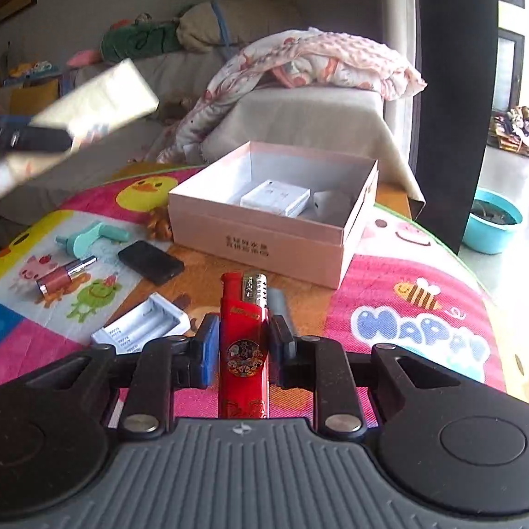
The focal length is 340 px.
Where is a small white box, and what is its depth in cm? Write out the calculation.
Pixel: (276, 199)
Opposite edges: (249, 191), (306, 205)
Apparent size = √((306 − 249)² + (205 − 191)²) = 59 px
True size ≈ 7.8 cm
Depth = focal length × true size ÷ apparent size = 340 × 7.8 ÷ 59 = 44.9 cm
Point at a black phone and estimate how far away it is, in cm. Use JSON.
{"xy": [151, 262], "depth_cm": 36.9}
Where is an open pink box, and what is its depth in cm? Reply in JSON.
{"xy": [264, 247], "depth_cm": 33.7}
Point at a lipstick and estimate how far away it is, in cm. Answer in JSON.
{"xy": [67, 276], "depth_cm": 34.3}
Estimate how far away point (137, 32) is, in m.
1.152
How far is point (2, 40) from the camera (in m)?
1.647
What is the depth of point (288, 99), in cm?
53.8
